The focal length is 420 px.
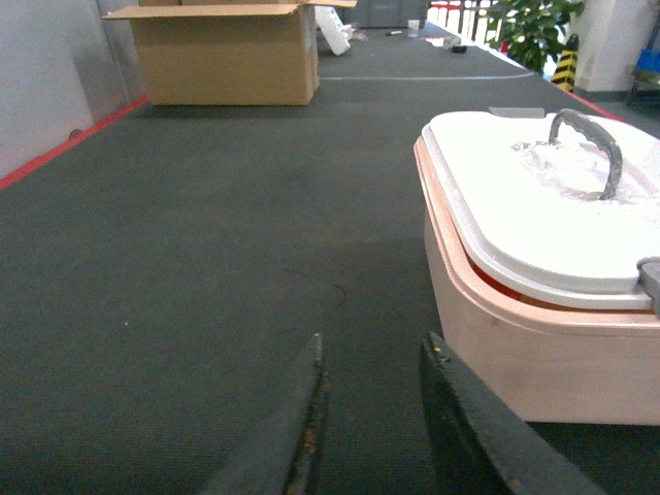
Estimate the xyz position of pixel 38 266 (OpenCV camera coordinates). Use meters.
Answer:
(-0.389, 0.013, 0.539)

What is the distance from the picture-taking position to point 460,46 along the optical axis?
74.20 inches

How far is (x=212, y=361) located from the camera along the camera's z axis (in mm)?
401

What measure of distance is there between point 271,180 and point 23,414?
50.1cm

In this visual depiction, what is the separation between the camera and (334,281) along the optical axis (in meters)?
0.50

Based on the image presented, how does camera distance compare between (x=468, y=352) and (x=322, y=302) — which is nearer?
(x=468, y=352)

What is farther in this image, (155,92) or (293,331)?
(155,92)

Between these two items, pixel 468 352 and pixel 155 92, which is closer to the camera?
pixel 468 352

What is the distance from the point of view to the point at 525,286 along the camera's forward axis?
0.24 meters

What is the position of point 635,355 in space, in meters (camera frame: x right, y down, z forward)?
(0.187, 0.062, 0.259)

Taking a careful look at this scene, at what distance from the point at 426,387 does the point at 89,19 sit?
1332 millimetres

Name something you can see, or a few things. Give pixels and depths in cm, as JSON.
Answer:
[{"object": "box", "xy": [516, 352], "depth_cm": 26.5}]

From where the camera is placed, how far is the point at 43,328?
0.44 m

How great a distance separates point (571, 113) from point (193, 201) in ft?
1.81

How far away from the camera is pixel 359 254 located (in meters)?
0.55

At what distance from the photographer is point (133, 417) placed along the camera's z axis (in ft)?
1.17

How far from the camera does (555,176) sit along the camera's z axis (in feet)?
1.13

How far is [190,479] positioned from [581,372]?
0.963 feet
